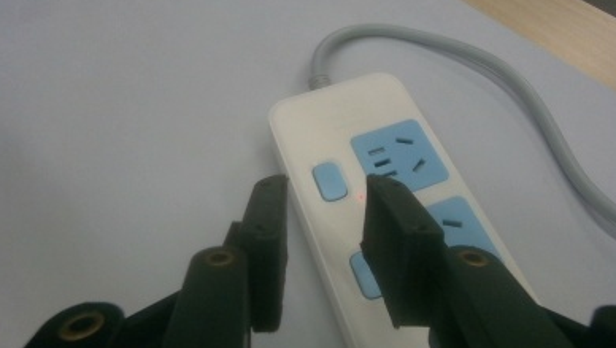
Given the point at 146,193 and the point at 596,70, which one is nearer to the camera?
the point at 146,193

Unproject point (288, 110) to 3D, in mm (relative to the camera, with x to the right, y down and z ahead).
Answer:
(-10, -31, 170)

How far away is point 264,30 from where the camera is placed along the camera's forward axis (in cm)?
23.7

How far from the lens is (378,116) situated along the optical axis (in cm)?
16.7

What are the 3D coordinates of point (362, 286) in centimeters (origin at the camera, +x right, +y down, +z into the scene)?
(2.1, 4.3, 13.1)

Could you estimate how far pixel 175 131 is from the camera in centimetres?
19.7

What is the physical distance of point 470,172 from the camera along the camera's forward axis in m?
0.187

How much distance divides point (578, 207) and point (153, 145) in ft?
0.749

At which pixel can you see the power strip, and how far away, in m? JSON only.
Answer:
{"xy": [405, 148], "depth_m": 0.158}

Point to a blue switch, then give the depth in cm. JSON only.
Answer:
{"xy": [329, 180], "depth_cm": 15.1}

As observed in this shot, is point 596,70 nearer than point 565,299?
No

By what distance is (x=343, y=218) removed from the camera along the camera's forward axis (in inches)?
5.65

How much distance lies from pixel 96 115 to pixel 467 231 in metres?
0.209

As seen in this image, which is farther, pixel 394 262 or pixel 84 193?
pixel 84 193

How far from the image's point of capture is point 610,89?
21.5 centimetres

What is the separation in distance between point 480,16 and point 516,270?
0.196m

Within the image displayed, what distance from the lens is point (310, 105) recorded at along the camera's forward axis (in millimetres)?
171

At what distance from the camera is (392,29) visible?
0.756 feet

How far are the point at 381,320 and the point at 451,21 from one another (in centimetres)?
21.0
